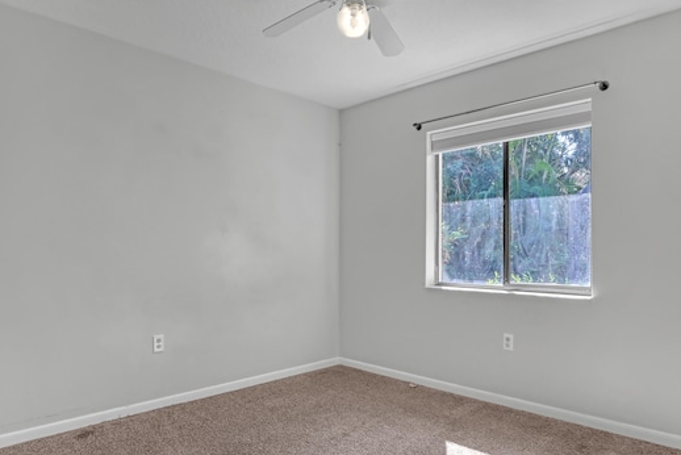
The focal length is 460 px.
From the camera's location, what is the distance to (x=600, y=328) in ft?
8.62

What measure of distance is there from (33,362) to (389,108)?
3.03 metres

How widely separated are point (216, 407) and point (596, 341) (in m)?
2.45

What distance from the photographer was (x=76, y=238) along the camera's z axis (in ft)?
9.20

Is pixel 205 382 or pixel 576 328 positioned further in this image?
pixel 205 382

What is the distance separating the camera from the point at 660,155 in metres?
2.46

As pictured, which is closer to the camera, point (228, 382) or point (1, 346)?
point (1, 346)

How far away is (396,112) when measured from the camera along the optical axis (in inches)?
152

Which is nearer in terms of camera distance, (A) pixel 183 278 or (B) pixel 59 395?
(B) pixel 59 395

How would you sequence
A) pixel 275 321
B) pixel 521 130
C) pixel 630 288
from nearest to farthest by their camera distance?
pixel 630 288
pixel 521 130
pixel 275 321

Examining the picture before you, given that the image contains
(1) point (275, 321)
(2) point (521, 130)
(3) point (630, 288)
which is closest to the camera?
(3) point (630, 288)

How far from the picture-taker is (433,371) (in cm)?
348

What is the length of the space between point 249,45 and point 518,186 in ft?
6.66

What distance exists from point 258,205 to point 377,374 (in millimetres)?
1719

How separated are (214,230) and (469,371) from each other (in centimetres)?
213

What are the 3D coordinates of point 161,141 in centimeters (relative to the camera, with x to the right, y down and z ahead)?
(-120, -58, 319)

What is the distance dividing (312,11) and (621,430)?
109 inches

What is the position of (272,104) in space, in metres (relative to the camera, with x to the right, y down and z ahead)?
(-0.54, -1.00, 3.83)

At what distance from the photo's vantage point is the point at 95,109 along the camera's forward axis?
9.53ft

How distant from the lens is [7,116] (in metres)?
2.61

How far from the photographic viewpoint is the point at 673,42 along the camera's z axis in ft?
8.00

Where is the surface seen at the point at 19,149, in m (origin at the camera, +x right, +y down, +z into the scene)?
(-1.75, -0.42, 2.64)

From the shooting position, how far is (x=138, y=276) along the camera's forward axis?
3.04 metres
